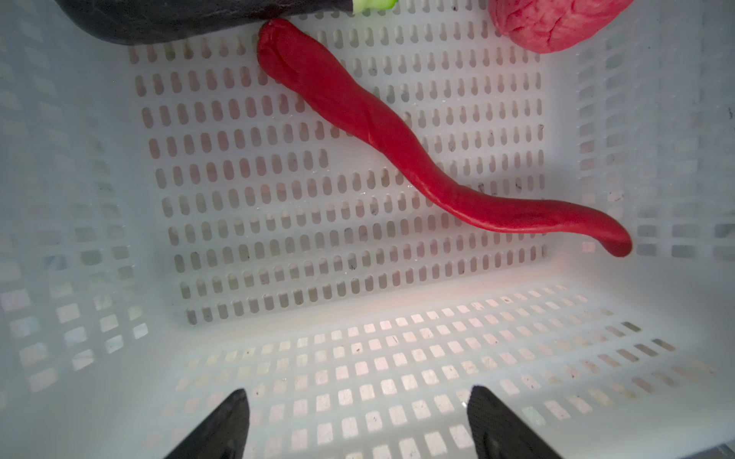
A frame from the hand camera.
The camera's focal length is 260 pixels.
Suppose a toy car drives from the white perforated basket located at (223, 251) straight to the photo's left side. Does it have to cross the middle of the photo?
No
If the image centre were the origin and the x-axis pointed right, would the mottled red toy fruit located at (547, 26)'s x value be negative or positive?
Positive
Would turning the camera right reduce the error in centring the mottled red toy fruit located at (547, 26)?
Yes
